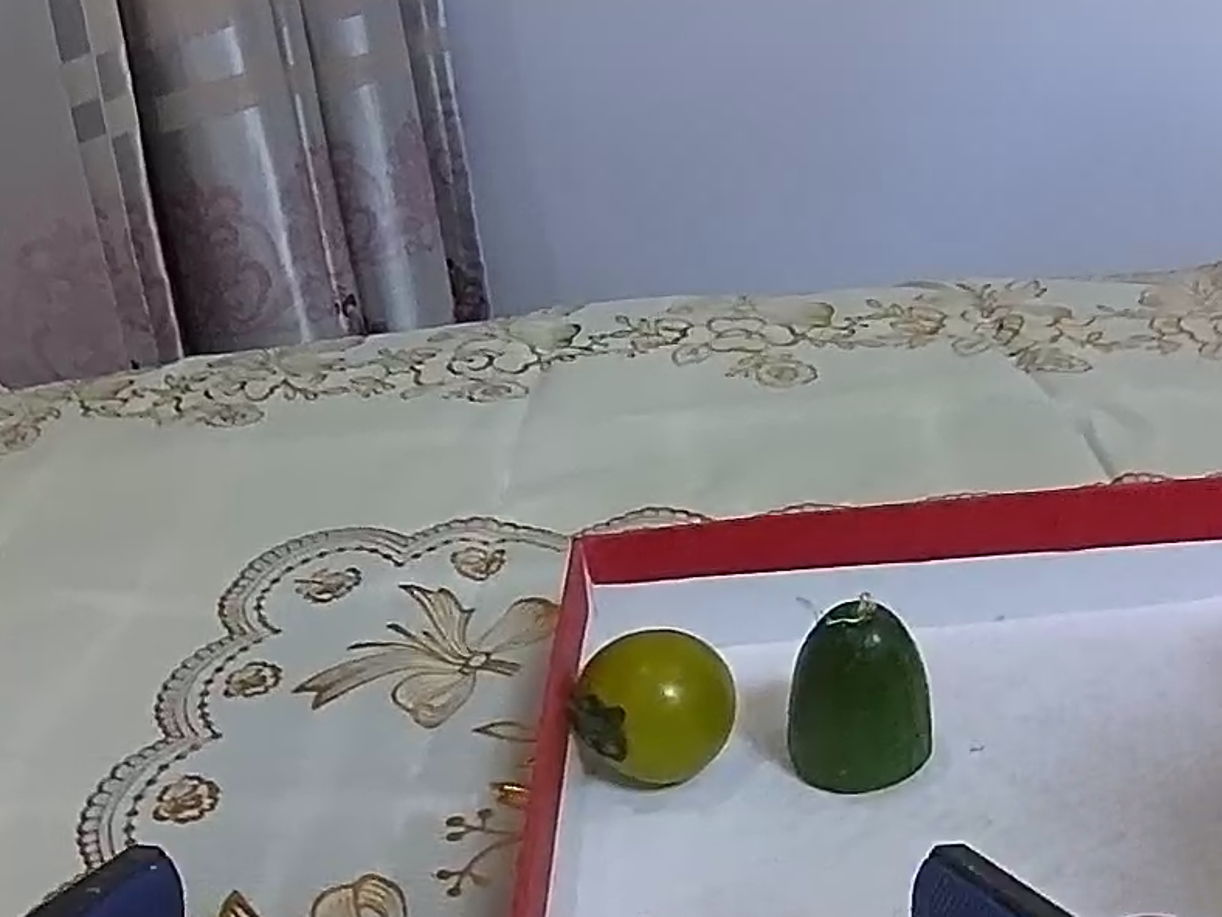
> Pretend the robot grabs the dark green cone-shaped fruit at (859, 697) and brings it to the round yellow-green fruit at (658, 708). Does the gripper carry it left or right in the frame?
left
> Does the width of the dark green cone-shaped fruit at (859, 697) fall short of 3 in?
yes
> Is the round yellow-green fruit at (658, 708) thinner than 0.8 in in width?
no
